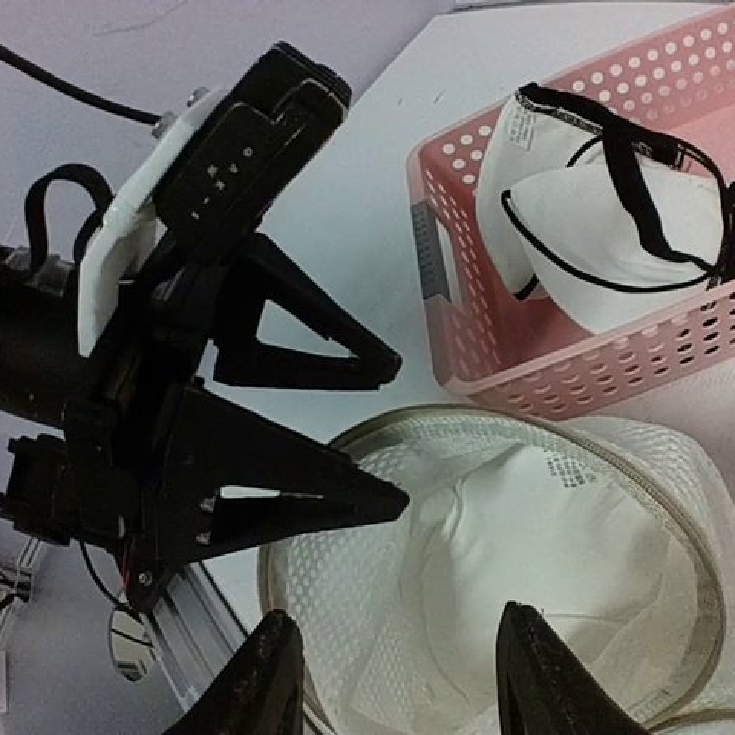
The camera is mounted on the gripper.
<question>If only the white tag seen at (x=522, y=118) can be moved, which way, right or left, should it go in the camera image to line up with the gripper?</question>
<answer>left</answer>
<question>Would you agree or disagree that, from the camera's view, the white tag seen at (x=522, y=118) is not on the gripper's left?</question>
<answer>agree</answer>
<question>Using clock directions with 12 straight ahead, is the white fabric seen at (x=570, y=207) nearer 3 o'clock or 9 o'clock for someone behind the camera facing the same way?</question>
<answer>3 o'clock</answer>
